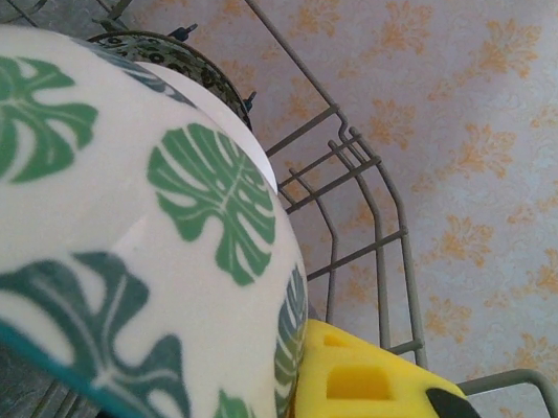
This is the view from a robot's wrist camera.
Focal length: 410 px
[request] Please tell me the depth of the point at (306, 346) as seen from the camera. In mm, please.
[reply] I'd estimate 78mm.
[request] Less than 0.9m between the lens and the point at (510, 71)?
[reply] yep
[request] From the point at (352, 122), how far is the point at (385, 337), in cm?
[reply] That's roughly 26cm.
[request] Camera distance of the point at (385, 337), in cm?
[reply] Approximately 23cm.
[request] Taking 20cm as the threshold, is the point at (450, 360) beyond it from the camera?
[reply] yep
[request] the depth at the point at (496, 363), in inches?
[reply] Roughly 17in from the viewpoint.
